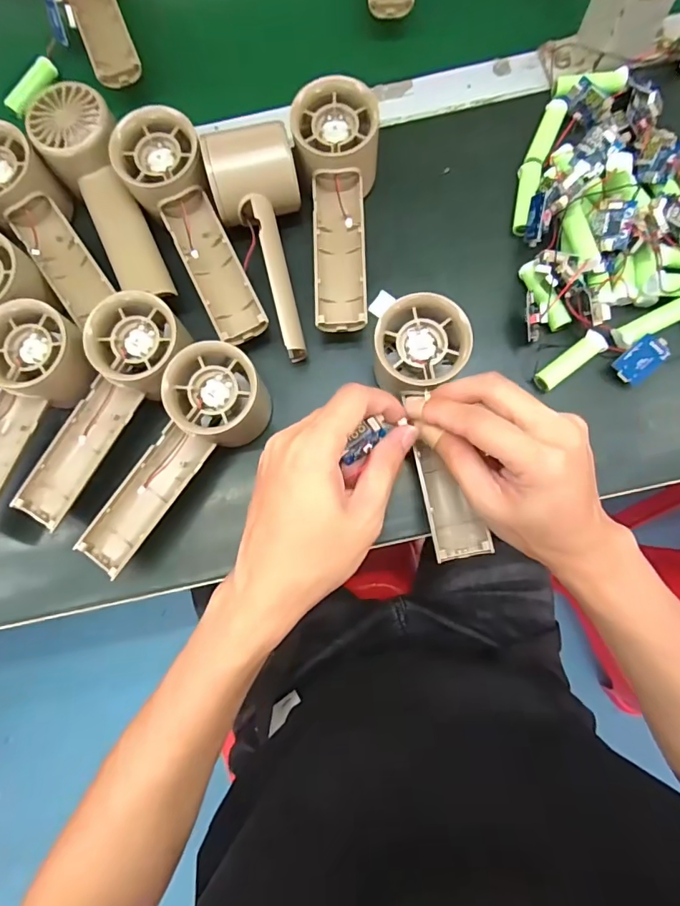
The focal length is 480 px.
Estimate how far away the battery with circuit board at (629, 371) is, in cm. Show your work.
Endpoints: (537, 372), (664, 361)
Real span ≈ 8.6 cm
Apparent span = √((664 − 537)² + (372 − 361)²) = 127 px
Depth = focal length × real span / apparent span = 480 × 8.6 / 127 = 32.5 cm
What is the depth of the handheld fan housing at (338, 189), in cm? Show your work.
Endpoints: (334, 75), (334, 332)
Real span ≈ 17.4 cm
Apparent span = 332 − 75 = 257 px
Depth = focal length × real span / apparent span = 480 × 17.4 / 257 = 32.5 cm
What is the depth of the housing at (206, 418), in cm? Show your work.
Endpoints: (74, 550), (256, 370)
Real span ≈ 16.2 cm
Apparent span = √((256 − 74)² + (550 − 370)²) = 256 px
Depth = focal length × real span / apparent span = 480 × 16.2 / 256 = 30.4 cm
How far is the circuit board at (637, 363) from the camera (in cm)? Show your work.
Endpoints: (618, 379), (666, 341)
Real span ≈ 4.0 cm
Apparent span = √((666 − 618)² + (379 − 341)²) = 61 px
Depth = focal length × real span / apparent span = 480 × 4.0 / 61 = 31.5 cm
